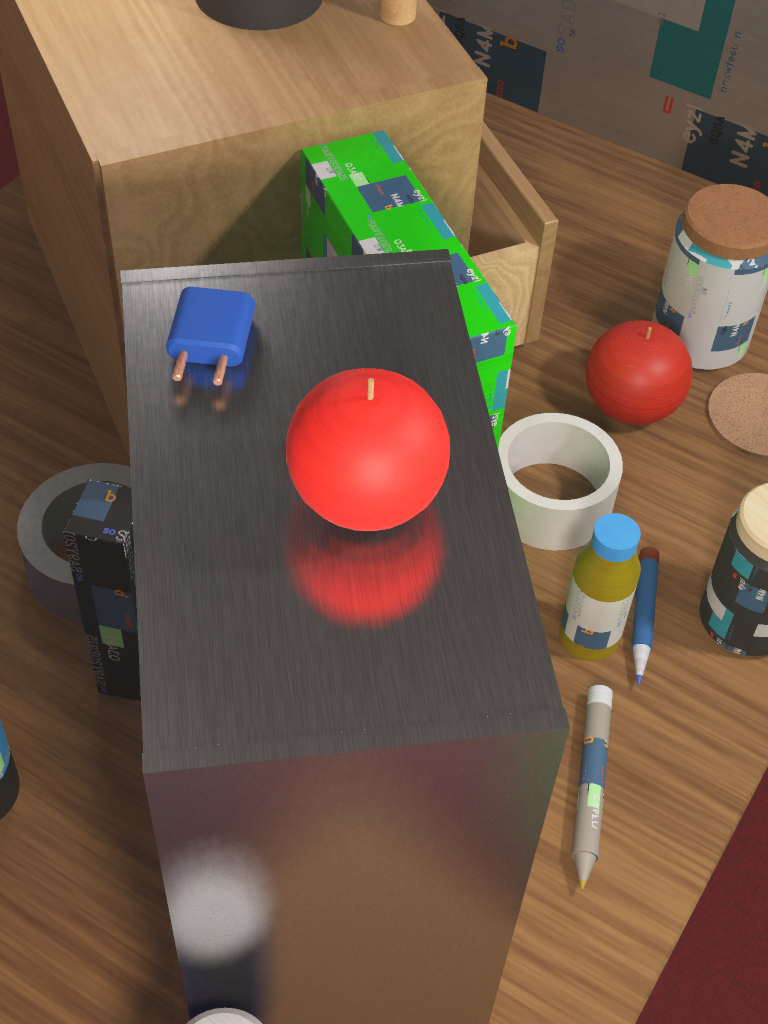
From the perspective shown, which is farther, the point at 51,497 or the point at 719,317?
the point at 719,317

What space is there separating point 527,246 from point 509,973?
538 mm

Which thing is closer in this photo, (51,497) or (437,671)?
(437,671)

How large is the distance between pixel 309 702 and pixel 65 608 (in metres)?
0.474

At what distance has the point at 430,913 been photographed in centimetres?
69.5

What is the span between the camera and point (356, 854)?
24.89 inches

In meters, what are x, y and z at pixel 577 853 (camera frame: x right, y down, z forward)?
(0.122, 0.215, 0.908)

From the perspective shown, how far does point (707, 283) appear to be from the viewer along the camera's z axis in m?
1.121

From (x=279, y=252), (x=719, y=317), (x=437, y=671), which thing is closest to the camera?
(x=437, y=671)

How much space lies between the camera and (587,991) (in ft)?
2.842

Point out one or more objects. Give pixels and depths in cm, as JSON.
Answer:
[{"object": "bottle", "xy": [601, 589], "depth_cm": 94.8}]

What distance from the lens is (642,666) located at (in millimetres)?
1000

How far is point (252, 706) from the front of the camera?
57.1 centimetres

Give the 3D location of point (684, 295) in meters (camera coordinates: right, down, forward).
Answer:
(0.238, -0.172, 1.143)

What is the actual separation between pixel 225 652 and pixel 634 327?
2.048 ft

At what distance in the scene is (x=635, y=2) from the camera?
4.163 ft

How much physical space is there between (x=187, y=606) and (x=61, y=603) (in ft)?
1.405

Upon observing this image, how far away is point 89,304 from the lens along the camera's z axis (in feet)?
3.505
